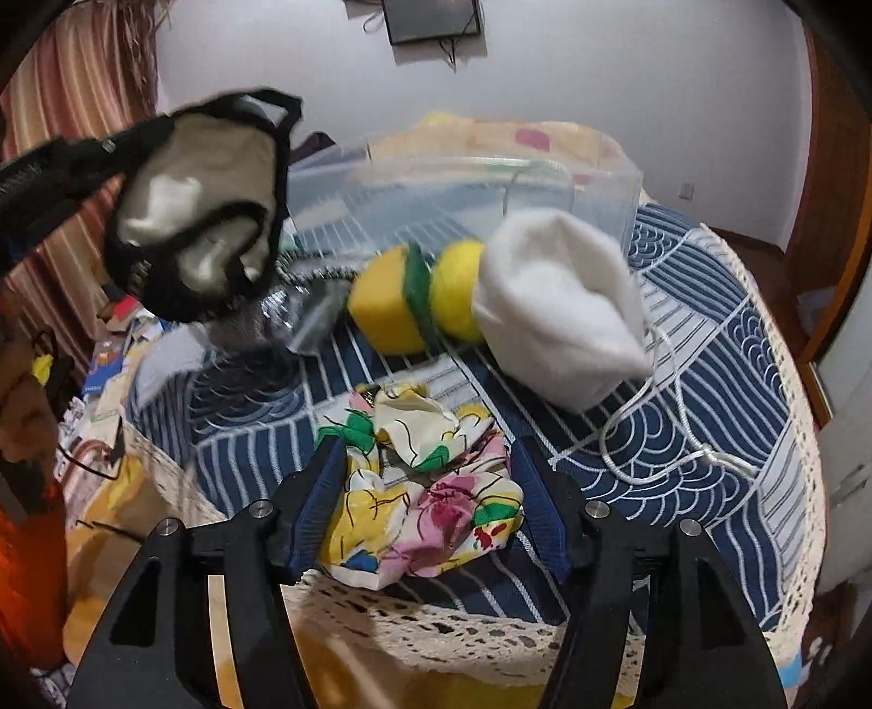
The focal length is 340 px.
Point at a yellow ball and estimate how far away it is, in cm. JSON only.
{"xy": [452, 279], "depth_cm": 12.2}
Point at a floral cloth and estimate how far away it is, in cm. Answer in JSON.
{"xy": [431, 498], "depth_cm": 9.0}
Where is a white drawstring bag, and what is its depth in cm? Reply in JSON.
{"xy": [558, 311], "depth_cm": 8.5}
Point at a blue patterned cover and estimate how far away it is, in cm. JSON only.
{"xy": [237, 419], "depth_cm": 13.8}
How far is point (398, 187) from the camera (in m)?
0.178
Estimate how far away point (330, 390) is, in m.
0.144
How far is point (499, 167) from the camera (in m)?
0.148
